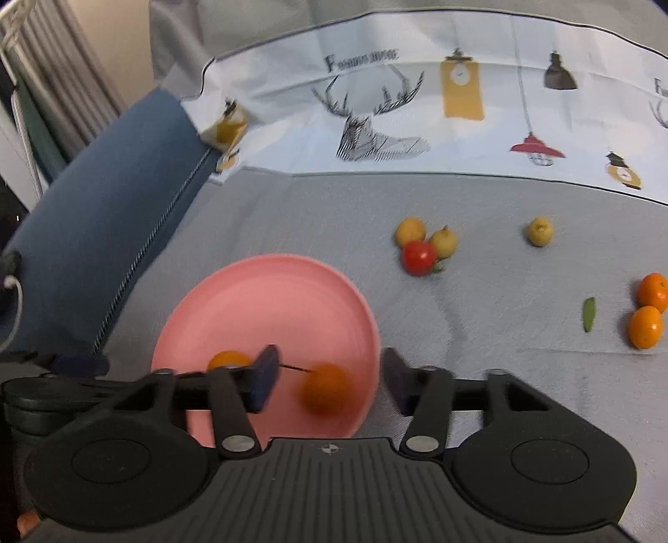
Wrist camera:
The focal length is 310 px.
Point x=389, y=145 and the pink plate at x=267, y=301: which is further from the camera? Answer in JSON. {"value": "point x=389, y=145"}
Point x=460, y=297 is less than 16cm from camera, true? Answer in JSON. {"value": false}
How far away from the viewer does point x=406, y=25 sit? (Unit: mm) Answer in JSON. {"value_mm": 338}
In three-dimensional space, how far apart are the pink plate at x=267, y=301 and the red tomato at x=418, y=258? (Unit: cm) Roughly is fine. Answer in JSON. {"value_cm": 14}
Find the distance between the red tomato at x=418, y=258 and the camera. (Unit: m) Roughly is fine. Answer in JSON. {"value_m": 0.26}
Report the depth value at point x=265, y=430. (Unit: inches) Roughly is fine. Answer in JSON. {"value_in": 8}
